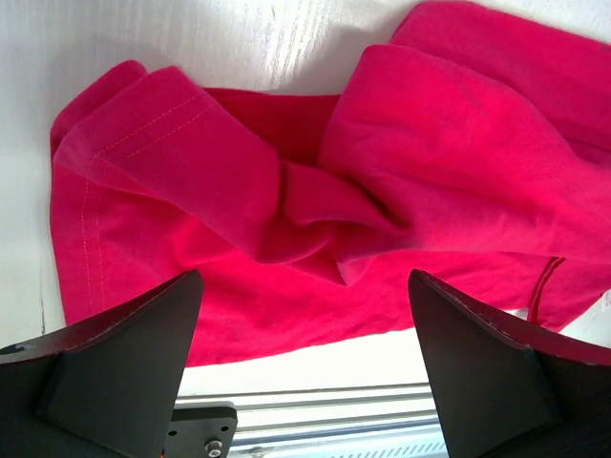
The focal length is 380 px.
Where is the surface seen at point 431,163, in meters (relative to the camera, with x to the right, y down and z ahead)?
(0.066, -0.036, 0.178)

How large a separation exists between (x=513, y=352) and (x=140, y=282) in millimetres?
199

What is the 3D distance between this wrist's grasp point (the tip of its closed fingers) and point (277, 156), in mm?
61

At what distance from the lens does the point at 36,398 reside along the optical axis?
0.202 feet

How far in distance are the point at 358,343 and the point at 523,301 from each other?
0.528 feet

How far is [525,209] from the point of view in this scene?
0.232m

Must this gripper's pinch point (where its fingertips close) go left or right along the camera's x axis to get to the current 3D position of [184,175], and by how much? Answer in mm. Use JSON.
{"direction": "left", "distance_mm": 45}

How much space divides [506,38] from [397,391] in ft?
1.019

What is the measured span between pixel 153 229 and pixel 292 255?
0.081 meters

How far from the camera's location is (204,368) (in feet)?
0.908

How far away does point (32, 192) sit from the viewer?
0.183 metres

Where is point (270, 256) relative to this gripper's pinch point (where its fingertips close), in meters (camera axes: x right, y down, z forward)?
(-0.010, -0.009, 0.022)

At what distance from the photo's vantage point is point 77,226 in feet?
0.626

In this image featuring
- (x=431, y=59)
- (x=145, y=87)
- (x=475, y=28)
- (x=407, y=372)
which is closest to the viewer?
(x=145, y=87)

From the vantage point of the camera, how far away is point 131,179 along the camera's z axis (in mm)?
167

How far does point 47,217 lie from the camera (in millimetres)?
191

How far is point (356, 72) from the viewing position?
0.166 m

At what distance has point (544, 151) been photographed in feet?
0.652

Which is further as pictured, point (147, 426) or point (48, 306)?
point (48, 306)

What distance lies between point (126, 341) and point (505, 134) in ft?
0.646

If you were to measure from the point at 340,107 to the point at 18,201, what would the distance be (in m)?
0.161

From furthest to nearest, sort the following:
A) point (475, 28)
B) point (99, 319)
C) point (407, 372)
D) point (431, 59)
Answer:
1. point (407, 372)
2. point (475, 28)
3. point (431, 59)
4. point (99, 319)

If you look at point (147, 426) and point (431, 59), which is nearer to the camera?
point (147, 426)

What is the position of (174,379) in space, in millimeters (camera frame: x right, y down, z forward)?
(-39, 45, 121)

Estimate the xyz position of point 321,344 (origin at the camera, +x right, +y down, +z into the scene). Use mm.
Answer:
(20, 85, 297)

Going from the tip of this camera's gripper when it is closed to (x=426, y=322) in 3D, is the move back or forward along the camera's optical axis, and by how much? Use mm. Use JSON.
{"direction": "back", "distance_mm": 22}
